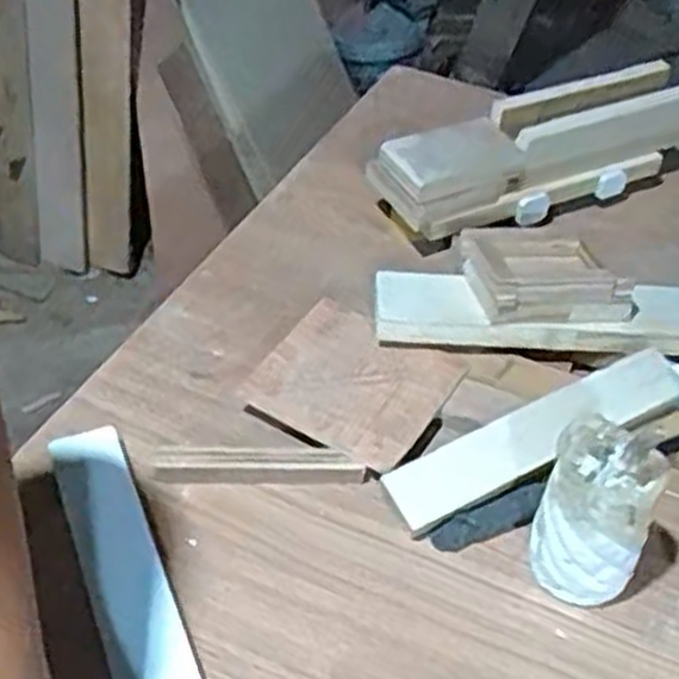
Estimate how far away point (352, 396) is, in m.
0.675
